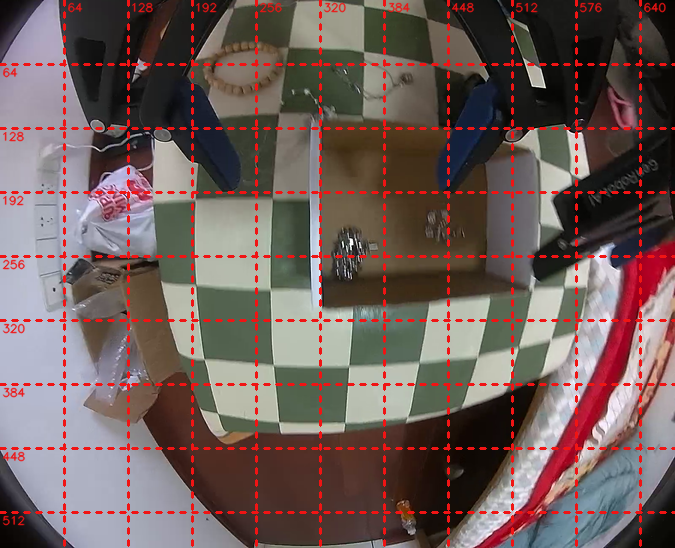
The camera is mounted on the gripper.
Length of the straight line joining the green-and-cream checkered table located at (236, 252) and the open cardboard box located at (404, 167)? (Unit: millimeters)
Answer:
168 mm
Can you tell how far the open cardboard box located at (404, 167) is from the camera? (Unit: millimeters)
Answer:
218 mm
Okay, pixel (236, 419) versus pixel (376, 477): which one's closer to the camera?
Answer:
Pixel (236, 419)
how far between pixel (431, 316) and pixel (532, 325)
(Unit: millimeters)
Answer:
162 mm
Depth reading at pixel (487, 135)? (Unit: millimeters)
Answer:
69 mm
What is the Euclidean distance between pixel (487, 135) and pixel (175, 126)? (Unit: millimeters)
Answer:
101 mm
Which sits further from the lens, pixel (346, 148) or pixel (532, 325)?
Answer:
Pixel (532, 325)
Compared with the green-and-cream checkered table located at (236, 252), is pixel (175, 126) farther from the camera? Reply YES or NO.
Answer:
NO
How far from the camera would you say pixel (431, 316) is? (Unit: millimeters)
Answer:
244 mm
